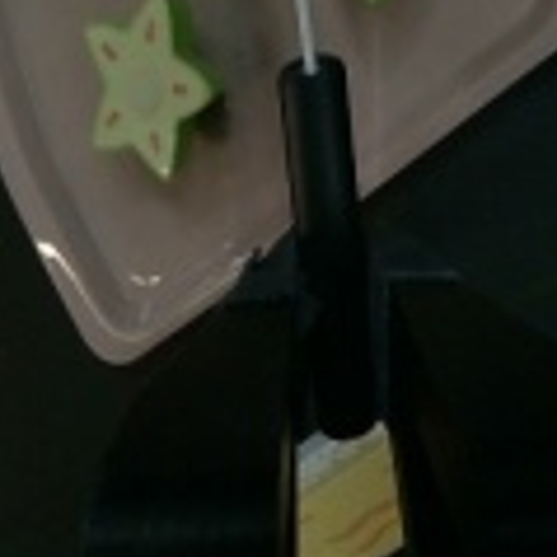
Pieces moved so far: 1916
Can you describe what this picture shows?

A dim close-up shows a dark gripper with a black-handled tool in front of a pale pinkish tray, where a green star-shaped piece with small reddish marks is lying.

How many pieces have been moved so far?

1916 pieces

what depth is point (77, 503) at

approx. 30.9 centimeters

When you look at this picture and think about how far things are from the camera, which would you say is nearer, point (147, 531) or the star slice located at (152, 81)?

point (147, 531)

Report the depth value at point (484, 124).

approx. 24.4 centimeters

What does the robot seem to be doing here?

It seems to be using a tool with a black handle over a tray that has a green star-shaped piece on it.

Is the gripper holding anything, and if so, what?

Yes, it appears to be holding a black handle with a thin, light-coloured rod coming out of its end.

